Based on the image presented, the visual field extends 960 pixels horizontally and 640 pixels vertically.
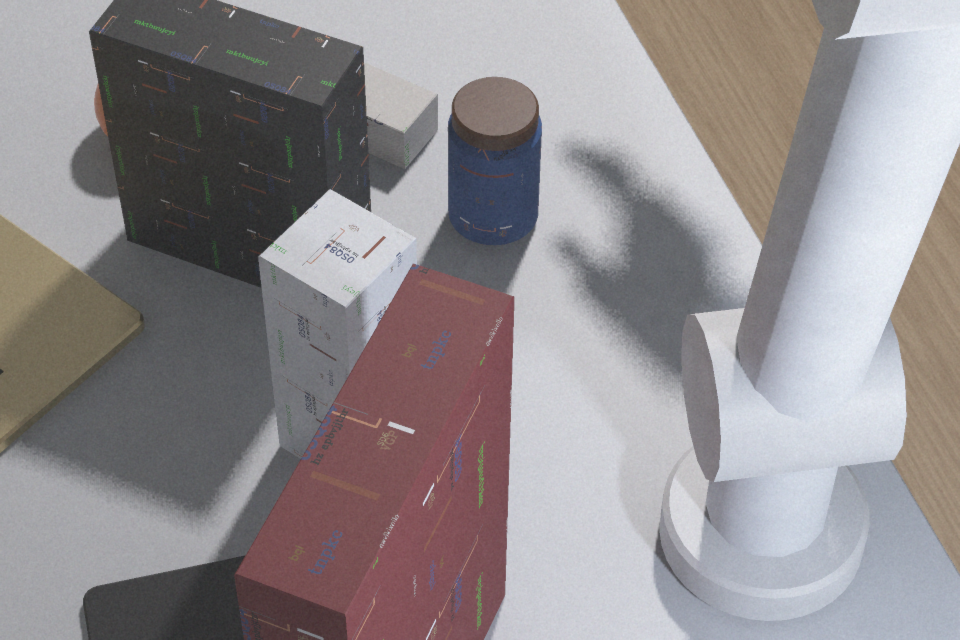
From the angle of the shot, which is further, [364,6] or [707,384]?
[364,6]

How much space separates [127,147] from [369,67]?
22.3 centimetres

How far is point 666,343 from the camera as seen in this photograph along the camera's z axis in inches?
58.70

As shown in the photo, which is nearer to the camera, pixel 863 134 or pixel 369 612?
pixel 863 134

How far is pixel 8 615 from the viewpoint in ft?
4.435

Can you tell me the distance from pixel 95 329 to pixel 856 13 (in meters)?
0.756

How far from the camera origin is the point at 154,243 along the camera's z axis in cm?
153.3

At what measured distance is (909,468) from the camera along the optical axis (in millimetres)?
2228

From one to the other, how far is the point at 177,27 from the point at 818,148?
525mm

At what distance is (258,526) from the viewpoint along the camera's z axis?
1.395 m

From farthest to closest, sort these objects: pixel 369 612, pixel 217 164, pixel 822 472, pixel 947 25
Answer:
pixel 217 164 > pixel 822 472 > pixel 369 612 > pixel 947 25

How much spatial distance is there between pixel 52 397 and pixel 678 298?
0.438 meters

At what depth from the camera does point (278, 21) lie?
1.390 meters

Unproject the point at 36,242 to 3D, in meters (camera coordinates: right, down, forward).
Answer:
(-0.315, -0.055, 1.528)

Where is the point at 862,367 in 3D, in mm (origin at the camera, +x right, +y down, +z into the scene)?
(211, 26, 1187)

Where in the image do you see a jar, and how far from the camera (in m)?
[494, 160], 1.469 m

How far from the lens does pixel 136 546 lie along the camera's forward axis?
4.542 ft

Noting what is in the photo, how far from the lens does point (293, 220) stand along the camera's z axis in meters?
1.443
